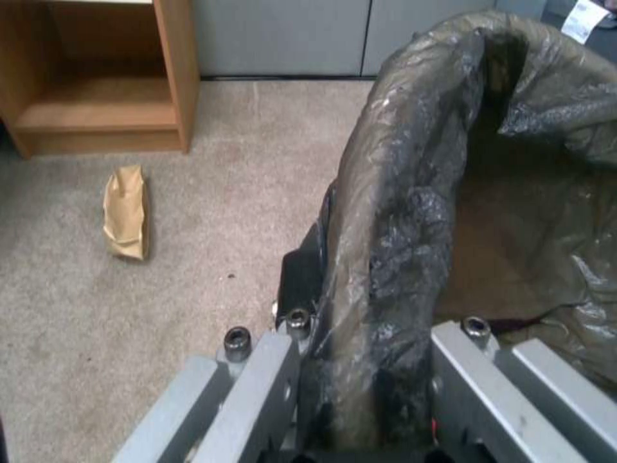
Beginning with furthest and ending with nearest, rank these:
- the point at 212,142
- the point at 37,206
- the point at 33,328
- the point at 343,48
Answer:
1. the point at 343,48
2. the point at 212,142
3. the point at 37,206
4. the point at 33,328

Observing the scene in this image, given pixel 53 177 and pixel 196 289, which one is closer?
pixel 196 289

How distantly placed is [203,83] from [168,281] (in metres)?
0.642

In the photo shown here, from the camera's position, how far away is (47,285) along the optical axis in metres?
0.629

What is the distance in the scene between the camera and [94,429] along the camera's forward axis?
50.2cm

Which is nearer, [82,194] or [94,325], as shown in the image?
[94,325]

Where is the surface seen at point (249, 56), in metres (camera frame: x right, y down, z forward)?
(-0.209, -0.458, 1.095)

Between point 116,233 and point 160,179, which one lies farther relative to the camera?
point 160,179

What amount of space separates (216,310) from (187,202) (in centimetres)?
26.1

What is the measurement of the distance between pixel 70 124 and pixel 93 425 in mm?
594

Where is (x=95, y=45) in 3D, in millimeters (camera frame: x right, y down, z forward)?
(-678, -446, 998)

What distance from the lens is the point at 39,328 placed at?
582 millimetres

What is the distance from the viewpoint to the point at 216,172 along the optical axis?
862 mm

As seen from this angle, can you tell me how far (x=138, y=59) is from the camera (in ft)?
3.341

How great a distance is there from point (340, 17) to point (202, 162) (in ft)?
1.908

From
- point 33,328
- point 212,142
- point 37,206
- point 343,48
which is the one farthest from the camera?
point 343,48

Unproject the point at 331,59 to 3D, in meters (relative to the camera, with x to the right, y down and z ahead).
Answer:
(0.073, -0.467, 1.136)

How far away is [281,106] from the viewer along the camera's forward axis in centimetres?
106.7

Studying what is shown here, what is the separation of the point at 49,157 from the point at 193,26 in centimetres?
48.6

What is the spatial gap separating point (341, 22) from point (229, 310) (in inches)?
32.17

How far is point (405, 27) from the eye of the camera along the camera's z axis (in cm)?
110.1

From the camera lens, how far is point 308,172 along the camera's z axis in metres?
0.890

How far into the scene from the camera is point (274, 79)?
115.3 centimetres
